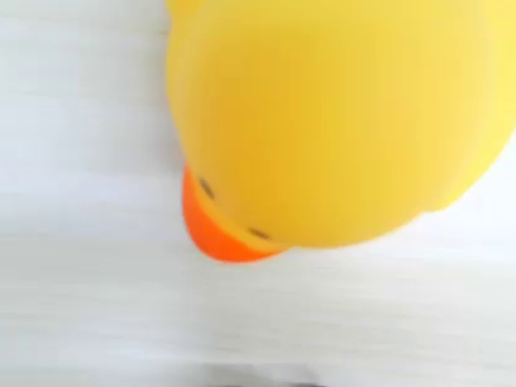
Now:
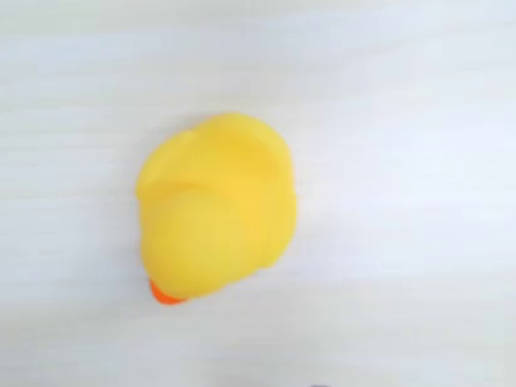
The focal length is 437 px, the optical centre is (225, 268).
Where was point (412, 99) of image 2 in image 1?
out of view
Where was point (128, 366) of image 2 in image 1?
[130, 268]
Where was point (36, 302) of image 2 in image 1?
[0, 151]
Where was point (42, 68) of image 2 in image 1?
out of view
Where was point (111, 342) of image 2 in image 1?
[109, 228]
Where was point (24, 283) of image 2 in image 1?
out of view
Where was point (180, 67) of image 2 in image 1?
out of view
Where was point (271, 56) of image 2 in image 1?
out of view
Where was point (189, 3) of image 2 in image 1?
out of view
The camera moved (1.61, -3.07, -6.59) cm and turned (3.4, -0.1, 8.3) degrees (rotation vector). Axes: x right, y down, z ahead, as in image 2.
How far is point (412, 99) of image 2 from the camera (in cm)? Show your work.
In image 1: out of view, so can't triangulate
Depth ≈ 18.8 cm
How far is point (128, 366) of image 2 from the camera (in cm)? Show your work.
In image 1: (130, 268)
Lens distortion: small
With the camera's turn undone = (130, 268) rotated by (-3.4, 0.1, -8.3) degrees = (133, 308)
Disparity in y = 308 - 366 = -58 px
Pixels from centre = 308 - 268 = 40 px
Depth = (focal length * move down - pixels from centre * move ahead) / disparity = (437 * (-3.07) - 40 * (-6.59)) / (-58) = (-1341.59 - (-263.6)) / (-58) = -1077.99 / (-58) = 18.6 cm
